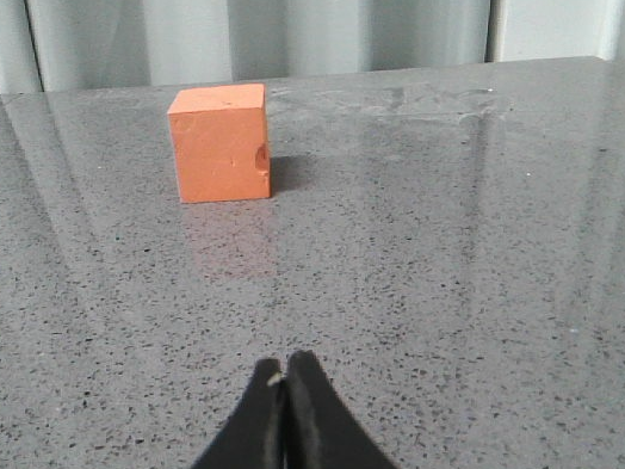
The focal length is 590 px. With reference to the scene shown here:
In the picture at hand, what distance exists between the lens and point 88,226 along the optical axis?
1.190 feet

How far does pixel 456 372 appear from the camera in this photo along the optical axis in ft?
0.762

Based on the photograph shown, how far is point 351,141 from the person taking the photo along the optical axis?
19.04 inches

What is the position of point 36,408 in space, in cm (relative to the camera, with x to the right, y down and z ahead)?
(-10.6, 6.7, 22.1)

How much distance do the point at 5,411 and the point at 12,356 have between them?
3.5cm

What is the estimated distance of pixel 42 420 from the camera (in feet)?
0.707

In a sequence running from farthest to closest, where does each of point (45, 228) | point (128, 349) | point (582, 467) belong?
point (45, 228) > point (128, 349) > point (582, 467)

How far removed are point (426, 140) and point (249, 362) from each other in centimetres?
29.3

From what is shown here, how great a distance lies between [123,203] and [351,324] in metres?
0.205

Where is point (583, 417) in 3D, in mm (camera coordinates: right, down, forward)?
(94, 63, 210)

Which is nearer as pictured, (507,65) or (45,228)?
(45,228)

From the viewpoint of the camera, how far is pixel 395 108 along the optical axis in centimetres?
56.1

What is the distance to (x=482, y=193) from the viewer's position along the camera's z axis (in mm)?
379

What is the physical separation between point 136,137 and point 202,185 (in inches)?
6.71

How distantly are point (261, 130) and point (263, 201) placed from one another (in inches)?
1.83

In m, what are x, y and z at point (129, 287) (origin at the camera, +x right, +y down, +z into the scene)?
(-0.094, 0.027, 0.296)

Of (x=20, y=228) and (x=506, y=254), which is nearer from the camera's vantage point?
(x=506, y=254)

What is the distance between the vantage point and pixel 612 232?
0.329 m

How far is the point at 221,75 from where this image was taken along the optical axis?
69.5 cm

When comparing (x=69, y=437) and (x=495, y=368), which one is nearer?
(x=69, y=437)

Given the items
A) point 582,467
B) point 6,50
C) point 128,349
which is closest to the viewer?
point 582,467

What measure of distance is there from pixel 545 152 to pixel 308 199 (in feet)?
0.606

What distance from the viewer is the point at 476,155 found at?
1.442ft
